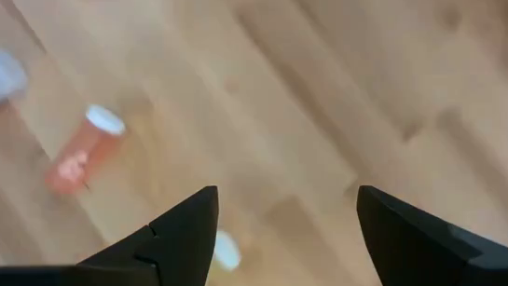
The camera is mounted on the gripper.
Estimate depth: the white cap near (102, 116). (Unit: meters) about 0.206 meters
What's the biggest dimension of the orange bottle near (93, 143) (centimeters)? about 6.9 centimeters
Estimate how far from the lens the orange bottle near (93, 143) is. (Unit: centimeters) about 21.4 centimeters
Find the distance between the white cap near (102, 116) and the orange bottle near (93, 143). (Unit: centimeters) about 2.2 centimeters
